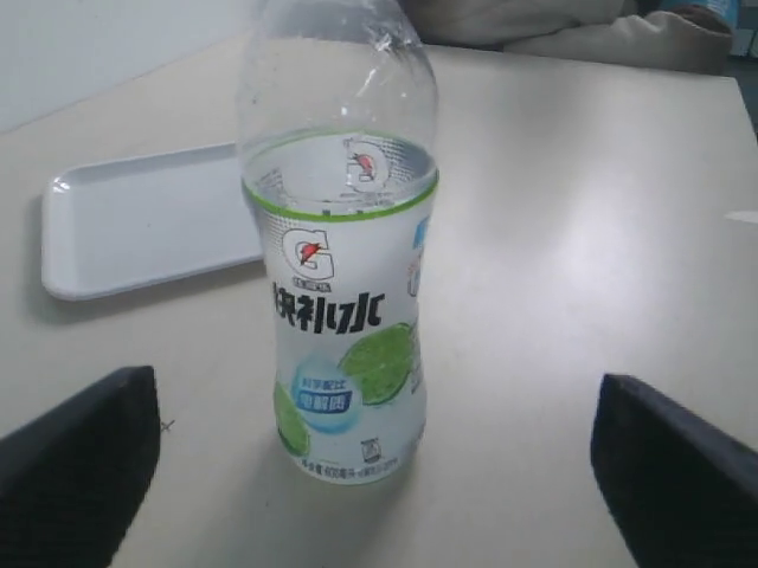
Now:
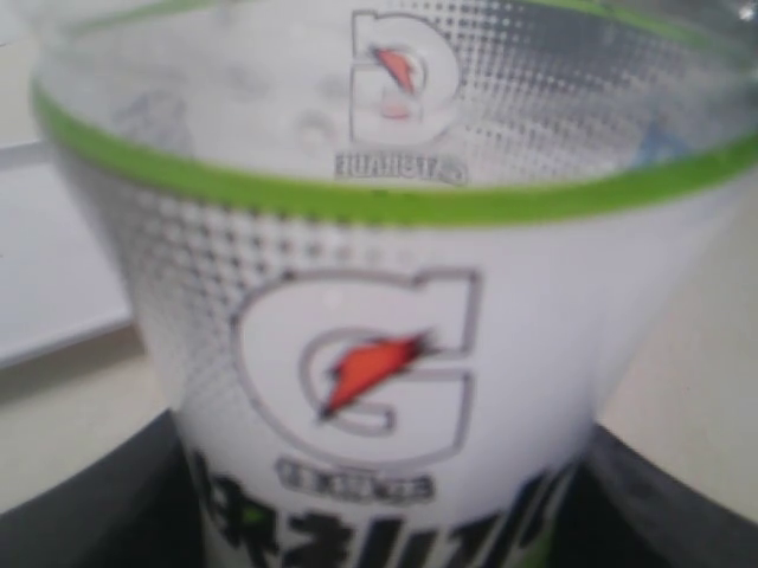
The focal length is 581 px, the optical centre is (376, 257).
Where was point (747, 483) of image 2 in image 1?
[554, 381]
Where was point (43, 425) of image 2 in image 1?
[175, 317]
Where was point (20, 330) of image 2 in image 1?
[163, 270]
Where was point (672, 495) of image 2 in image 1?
on the gripper
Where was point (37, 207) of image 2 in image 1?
[171, 198]
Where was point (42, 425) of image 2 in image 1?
[175, 317]
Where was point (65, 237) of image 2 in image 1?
[188, 218]
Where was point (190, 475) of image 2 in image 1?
on the gripper
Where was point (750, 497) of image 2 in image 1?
[551, 387]
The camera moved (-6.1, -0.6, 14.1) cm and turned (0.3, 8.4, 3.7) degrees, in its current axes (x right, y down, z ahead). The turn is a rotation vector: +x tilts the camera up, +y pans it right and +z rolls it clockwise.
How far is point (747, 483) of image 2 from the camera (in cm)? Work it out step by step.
Match in image 1: (554, 381)
Lens distortion: small
Corrected for the turn = (554, 381) rotated by (-0.3, -8.4, -3.7) degrees = (472, 371)
Shift in x = 472 − 747 = -275 px
Pixels from centre = 472 − 376 = 96 px
Depth = (focal length × move right − pixels from centre × move ahead) / shift = (581 × (-6.1) − 96 × 14.1) / (-275) = (-3544.1 − 1353.6) / (-275) = -4897.7 / (-275) = 17.8 cm
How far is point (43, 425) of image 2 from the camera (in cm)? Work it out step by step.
Match in image 1: (175, 317)
Lens distortion: small
Corrected for the turn = (175, 317) rotated by (-0.3, -8.4, -3.7) degrees = (78, 341)
Shift in y = 341 − 425 = -84 px
Pixels from centre = 341 − 257 = 84 px
Depth = (focal length × move down − pixels from centre × move ahead) / shift = (581 × (-0.6) − 84 × 14.1) / (-84) = (-348.6 − 1184.4) / (-84) = -1533 / (-84) = 18.2 cm
